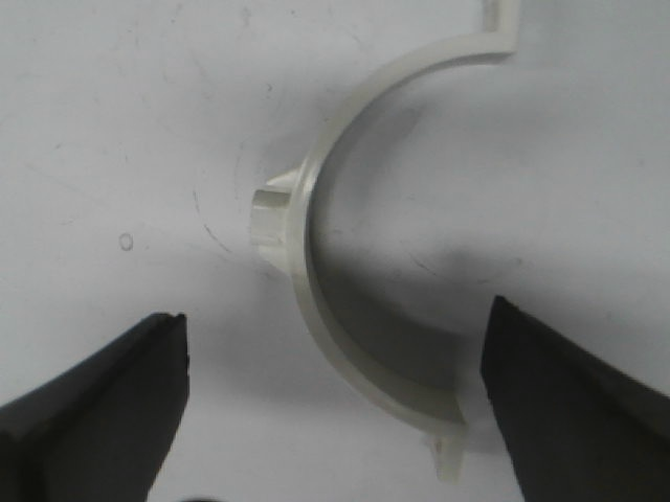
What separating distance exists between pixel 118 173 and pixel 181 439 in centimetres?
9.6

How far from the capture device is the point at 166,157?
17.2 cm

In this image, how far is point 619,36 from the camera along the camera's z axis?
0.17 meters

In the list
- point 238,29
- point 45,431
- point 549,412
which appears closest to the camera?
point 45,431

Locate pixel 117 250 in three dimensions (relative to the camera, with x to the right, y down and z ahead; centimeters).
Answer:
(-7.4, 0.8, 17.6)

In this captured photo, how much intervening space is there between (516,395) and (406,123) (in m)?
0.10

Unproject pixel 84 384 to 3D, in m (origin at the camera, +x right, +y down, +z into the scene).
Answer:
(-0.038, 0.024, 0.079)

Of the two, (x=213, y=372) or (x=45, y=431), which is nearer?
(x=45, y=431)

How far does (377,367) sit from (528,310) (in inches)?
2.16

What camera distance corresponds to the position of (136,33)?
16.8 centimetres

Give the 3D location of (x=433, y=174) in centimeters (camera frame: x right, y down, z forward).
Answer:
(3.3, -1.8, 17.1)

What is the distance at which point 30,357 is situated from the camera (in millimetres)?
181

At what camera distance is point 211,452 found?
0.18 m

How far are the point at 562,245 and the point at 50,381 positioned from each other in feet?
0.50

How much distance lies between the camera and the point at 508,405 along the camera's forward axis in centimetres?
10.9

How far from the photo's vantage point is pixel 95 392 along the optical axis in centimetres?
7.8

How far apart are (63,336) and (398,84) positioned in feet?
0.47

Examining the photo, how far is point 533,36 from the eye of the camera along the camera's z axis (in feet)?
0.54

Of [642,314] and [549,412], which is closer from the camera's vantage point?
[549,412]

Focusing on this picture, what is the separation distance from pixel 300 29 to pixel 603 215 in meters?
0.12

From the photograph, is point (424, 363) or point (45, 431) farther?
point (424, 363)

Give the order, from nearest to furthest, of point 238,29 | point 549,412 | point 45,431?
point 45,431 < point 549,412 < point 238,29

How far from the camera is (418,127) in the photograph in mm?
169
